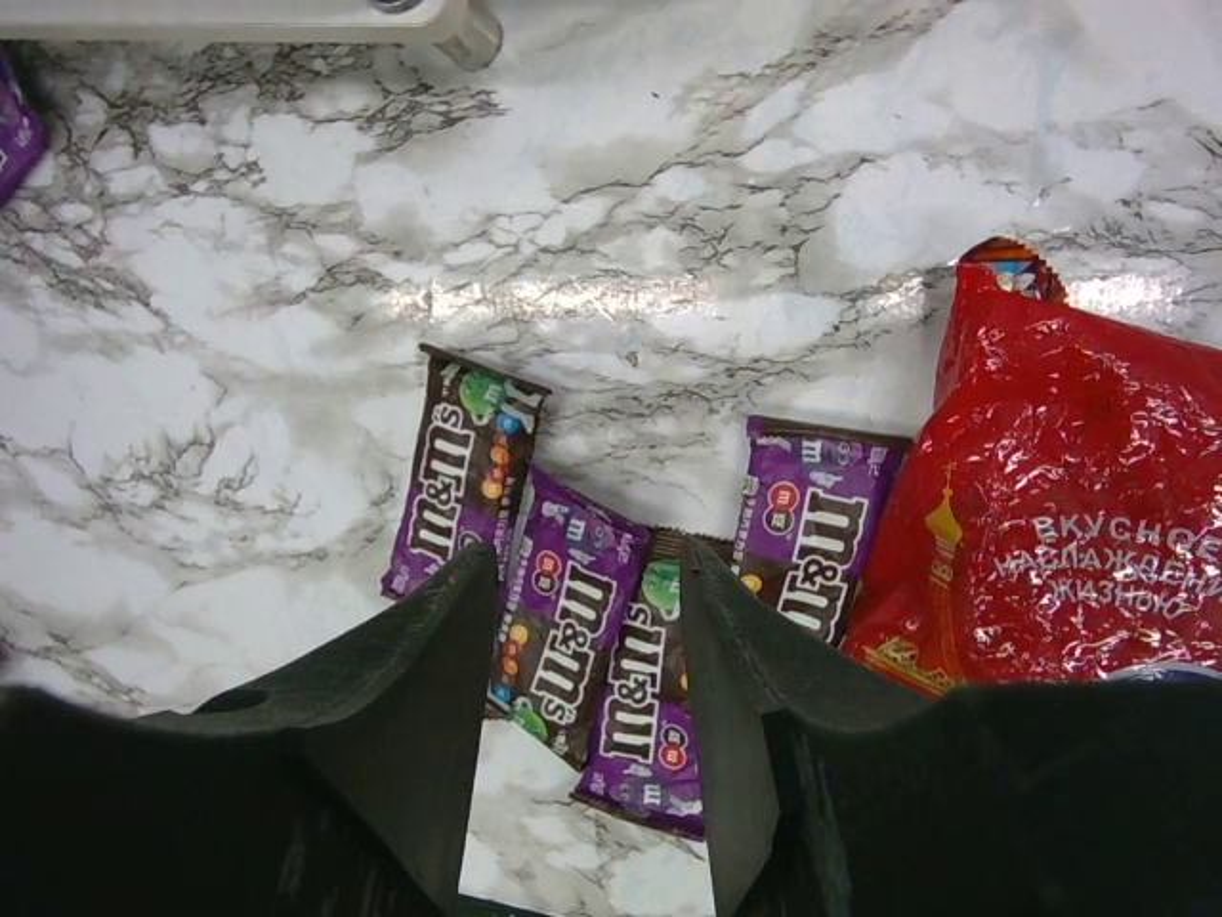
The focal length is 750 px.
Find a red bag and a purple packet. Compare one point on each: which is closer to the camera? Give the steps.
Red bag: pixel (1051, 543), depth ≈ 23.4 cm
Purple packet: pixel (816, 488), depth ≈ 29.0 cm
Depths: 23.4 < 29.0
Closer to the camera: red bag
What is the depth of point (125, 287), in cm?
37.7
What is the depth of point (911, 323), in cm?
28.7
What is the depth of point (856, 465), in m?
0.29
